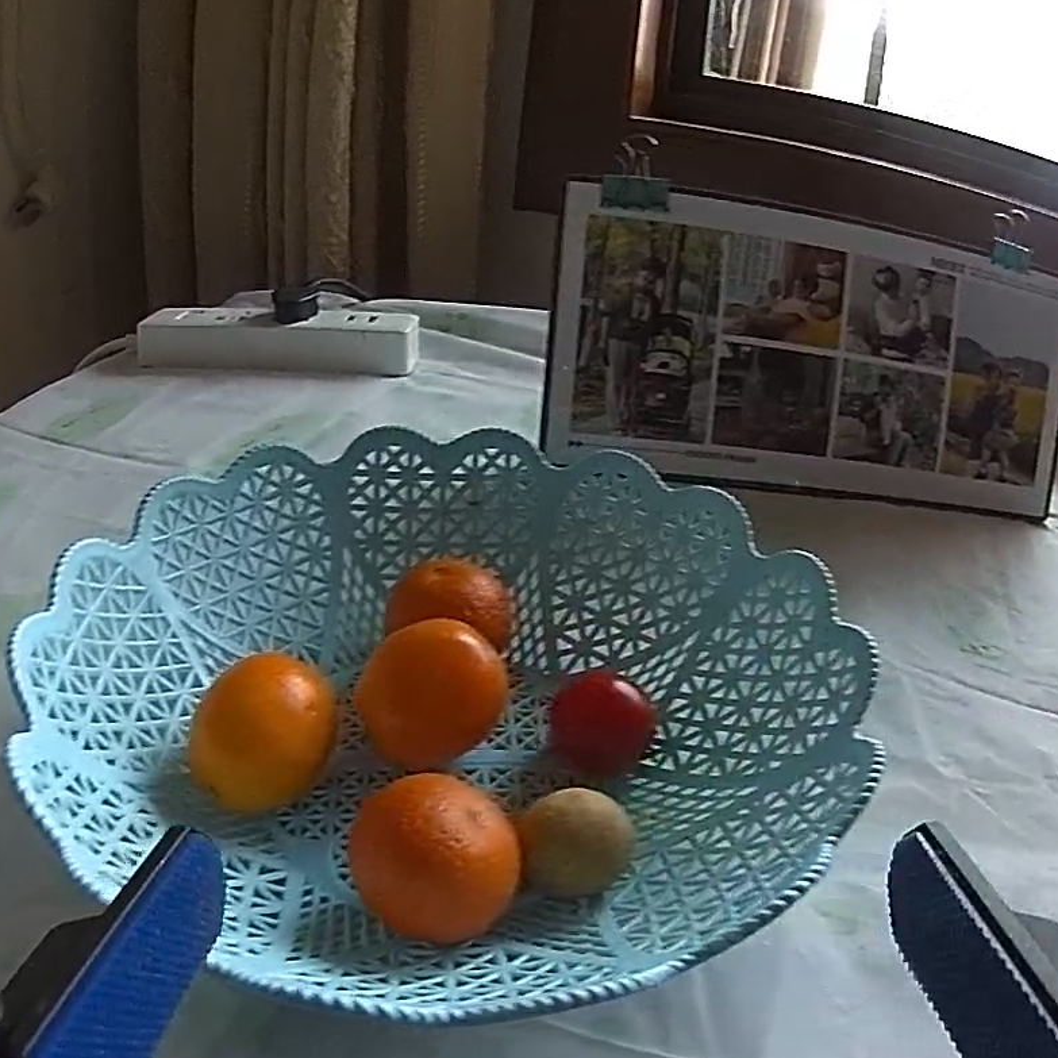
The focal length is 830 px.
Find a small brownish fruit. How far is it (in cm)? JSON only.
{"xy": [576, 838], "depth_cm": 18.5}
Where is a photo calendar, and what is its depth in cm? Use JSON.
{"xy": [810, 350], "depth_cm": 38.6}
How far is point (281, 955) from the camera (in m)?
0.150
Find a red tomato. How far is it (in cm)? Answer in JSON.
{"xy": [601, 720], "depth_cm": 22.2}
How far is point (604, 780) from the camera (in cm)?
22.9
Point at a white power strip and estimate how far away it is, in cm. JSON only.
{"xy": [276, 339], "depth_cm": 47.6}
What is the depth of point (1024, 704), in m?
0.279
